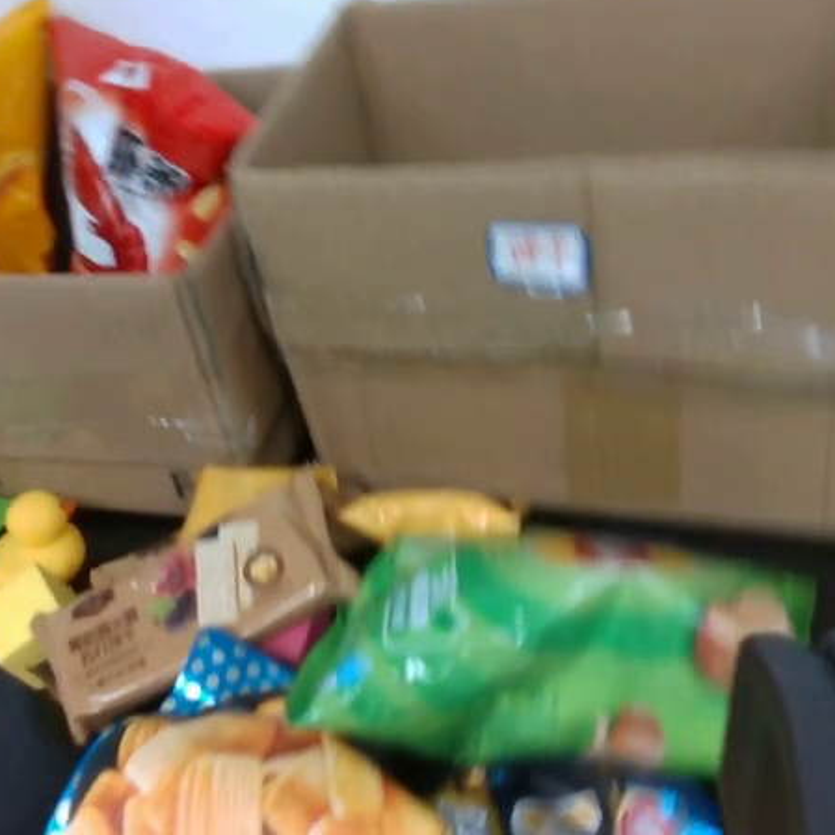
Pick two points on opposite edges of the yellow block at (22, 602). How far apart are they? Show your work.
Real span ~ 4.8 cm
Endpoints: (1, 666), (36, 565)
Span in the image = sqrt((36 - 1)**2 + (666 - 565)**2) = 107 px
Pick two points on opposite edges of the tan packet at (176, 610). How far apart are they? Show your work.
Real span ~ 12.6 cm
Endpoints: (56, 676), (325, 529)
Span in the image = sqrt((325 - 56)**2 + (676 - 529)**2) = 307 px
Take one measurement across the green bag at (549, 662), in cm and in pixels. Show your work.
Real span ~ 8.1 cm
Endpoints: (546, 753), (555, 536)
Span in the image = sqrt((555 - 546)**2 + (753 - 536)**2) = 217 px
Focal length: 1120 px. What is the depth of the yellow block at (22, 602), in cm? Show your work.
Depth = focal length * real span / span in the image = 1120 * 4.8 / 107 = 50.2 cm
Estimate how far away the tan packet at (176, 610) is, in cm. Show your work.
Depth = focal length * real span / span in the image = 1120 * 12.6 / 307 = 46.0 cm
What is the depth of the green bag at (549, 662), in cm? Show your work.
Depth = focal length * real span / span in the image = 1120 * 8.1 / 217 = 41.8 cm
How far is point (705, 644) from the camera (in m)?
0.382
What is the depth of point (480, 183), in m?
0.436
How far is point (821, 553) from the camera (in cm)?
48.7
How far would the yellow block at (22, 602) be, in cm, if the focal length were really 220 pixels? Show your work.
Depth = focal length * real span / span in the image = 220 * 4.8 / 107 = 9.9 cm
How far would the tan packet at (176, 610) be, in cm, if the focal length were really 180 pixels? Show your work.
Depth = focal length * real span / span in the image = 180 * 12.6 / 307 = 7.4 cm
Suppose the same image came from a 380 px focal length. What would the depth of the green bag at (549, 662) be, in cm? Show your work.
Depth = focal length * real span / span in the image = 380 * 8.1 / 217 = 14.2 cm
